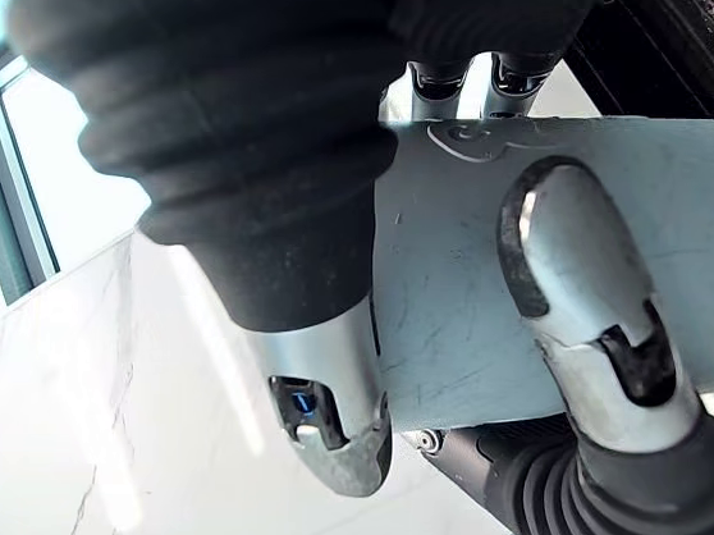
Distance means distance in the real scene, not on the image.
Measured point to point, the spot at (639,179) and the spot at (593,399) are 5 cm apart.
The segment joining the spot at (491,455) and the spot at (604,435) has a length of 3 cm.
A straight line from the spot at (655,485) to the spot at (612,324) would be 3 cm long.
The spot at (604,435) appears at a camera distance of 7 cm.
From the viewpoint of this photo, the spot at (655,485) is 7 cm away.
